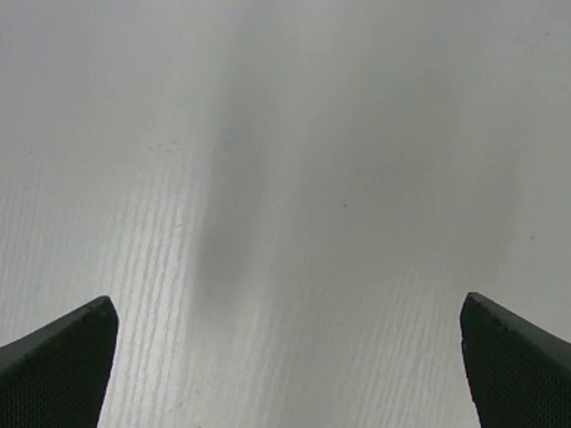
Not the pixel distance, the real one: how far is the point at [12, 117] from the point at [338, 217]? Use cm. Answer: about 16 centimetres
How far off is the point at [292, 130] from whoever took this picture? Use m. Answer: about 0.28 metres
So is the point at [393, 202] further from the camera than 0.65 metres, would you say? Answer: no
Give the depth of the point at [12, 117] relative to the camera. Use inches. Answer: about 11 inches
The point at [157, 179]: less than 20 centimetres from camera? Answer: no
